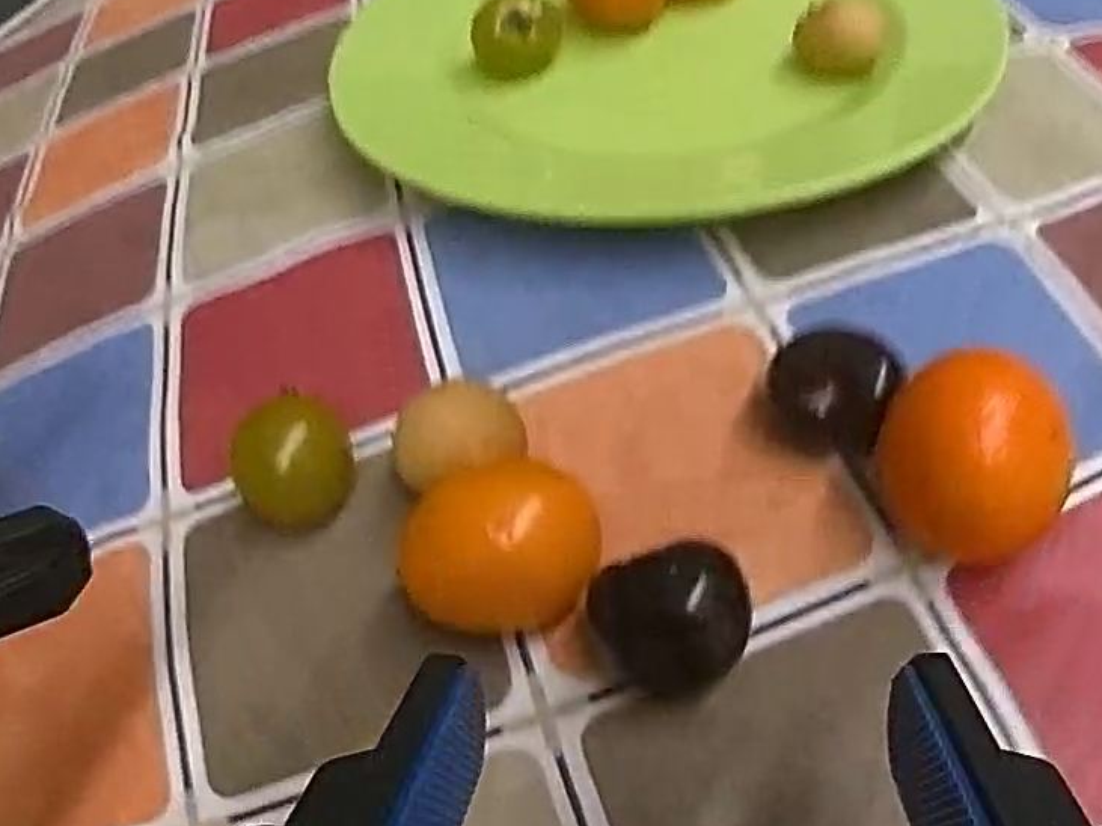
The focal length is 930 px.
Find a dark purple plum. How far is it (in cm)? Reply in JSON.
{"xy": [670, 617], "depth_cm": 15.4}
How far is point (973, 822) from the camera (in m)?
0.087
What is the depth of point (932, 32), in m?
0.274
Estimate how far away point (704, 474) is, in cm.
19.6
